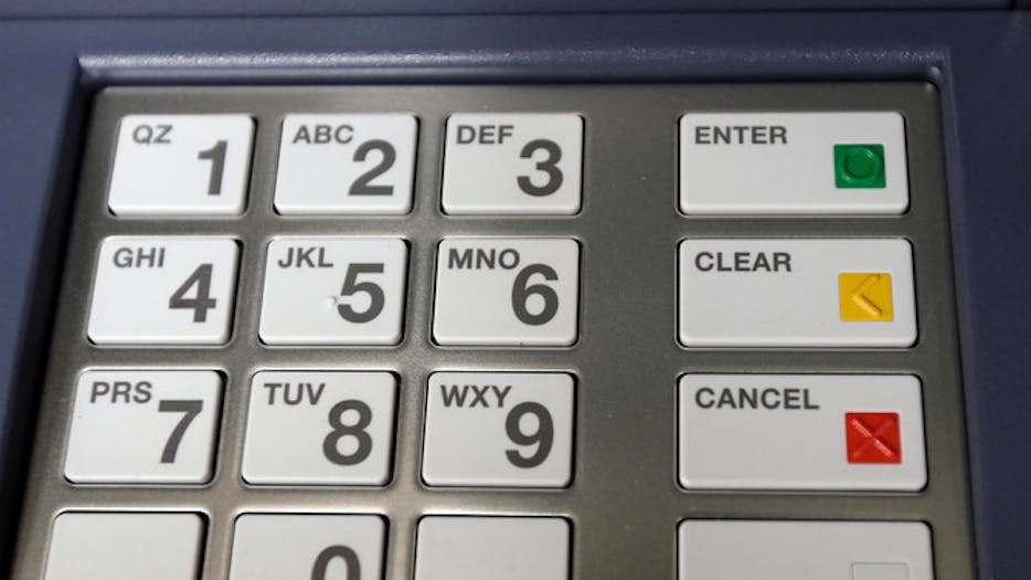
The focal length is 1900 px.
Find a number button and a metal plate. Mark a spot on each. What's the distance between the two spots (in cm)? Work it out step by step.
Number button: pixel (306, 576), depth ≈ 24.2 cm
Metal plate: pixel (609, 406), depth ≈ 24.8 cm
Offset across the image ≈ 4.4 cm
Depth offset = 24.8 − 24.2 = 0.6 cm
Total distance = √(offset across the image² + depth offset²) = √(4.4² + 0.6²) = 4.4 cm
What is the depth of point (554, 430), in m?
0.247
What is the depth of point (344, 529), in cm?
24.4
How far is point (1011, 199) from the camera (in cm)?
25.4
